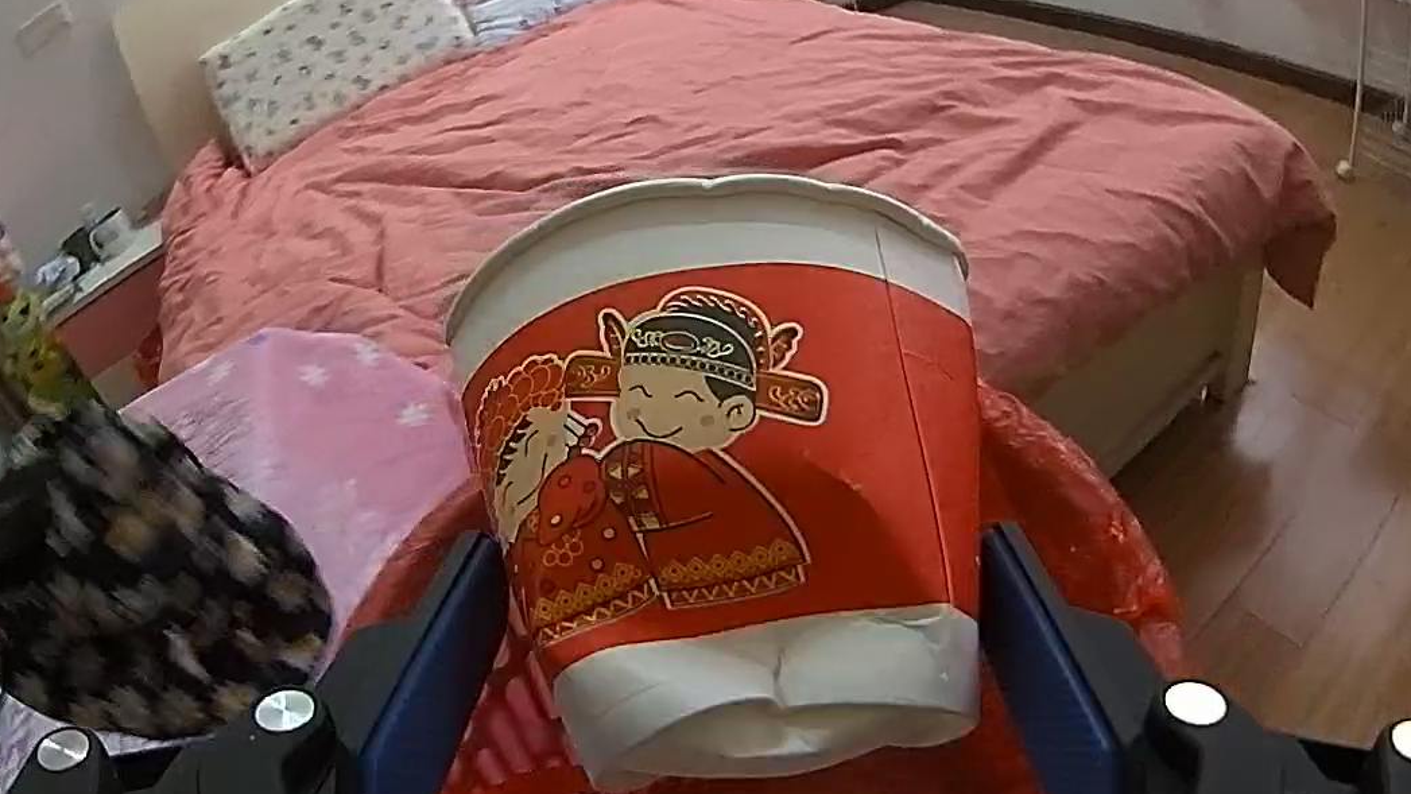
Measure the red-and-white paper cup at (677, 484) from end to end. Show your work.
Real size ≈ 6.8 cm
Edge pixels: (488, 511), (980, 441)
Apparent size = √((980 − 488)² + (511 − 441)²) = 497 px
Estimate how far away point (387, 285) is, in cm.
102.6
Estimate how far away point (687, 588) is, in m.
0.092
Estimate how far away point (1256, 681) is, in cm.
76.6
